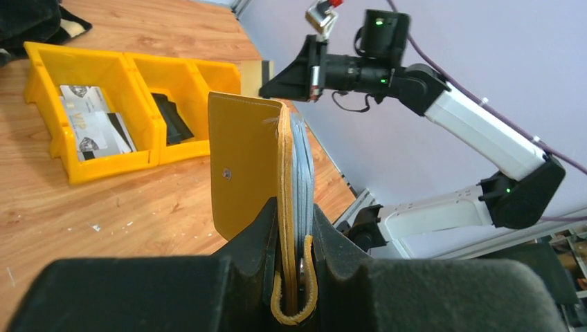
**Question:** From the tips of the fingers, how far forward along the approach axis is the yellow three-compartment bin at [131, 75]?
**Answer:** 31.3 centimetres

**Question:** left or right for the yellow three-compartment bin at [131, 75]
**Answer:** left

